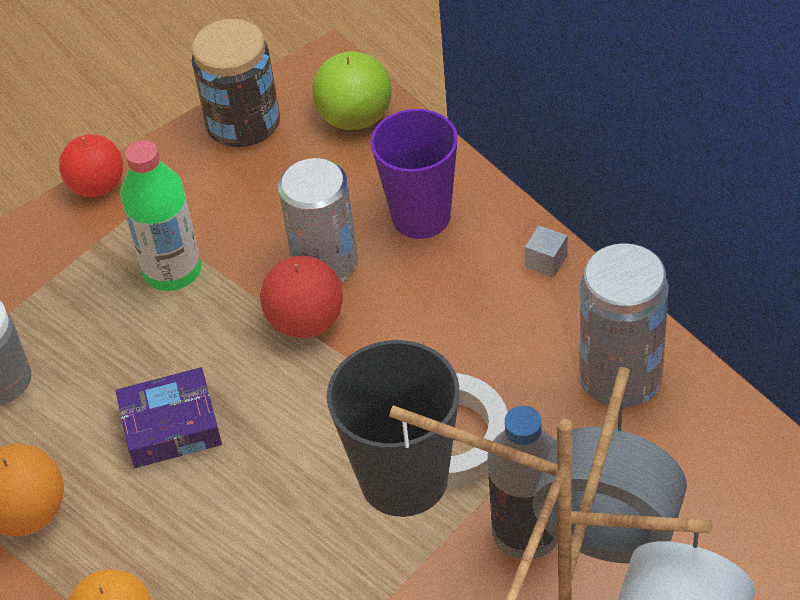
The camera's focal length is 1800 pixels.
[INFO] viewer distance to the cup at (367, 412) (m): 1.24
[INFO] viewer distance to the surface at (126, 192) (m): 1.70
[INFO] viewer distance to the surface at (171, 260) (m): 1.75
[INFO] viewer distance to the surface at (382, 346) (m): 1.21
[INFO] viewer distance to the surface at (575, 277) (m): 1.76
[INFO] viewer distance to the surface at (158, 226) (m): 1.71
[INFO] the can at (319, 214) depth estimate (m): 1.69
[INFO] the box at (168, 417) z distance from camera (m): 1.65
